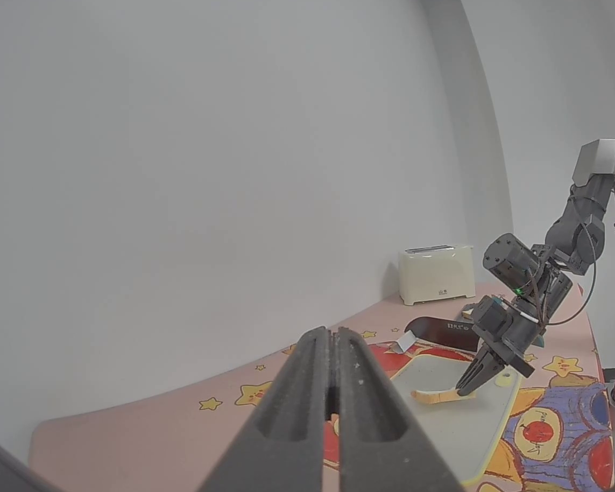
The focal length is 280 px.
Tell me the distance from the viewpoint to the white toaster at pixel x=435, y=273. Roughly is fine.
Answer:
81 cm
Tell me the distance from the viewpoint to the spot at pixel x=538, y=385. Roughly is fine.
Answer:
33 cm
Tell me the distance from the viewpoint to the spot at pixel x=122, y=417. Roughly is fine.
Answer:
36 cm
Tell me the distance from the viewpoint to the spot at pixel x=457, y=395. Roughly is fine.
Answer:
35 cm
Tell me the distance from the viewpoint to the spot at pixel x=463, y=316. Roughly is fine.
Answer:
65 cm
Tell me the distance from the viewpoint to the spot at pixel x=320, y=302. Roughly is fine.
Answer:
73 cm
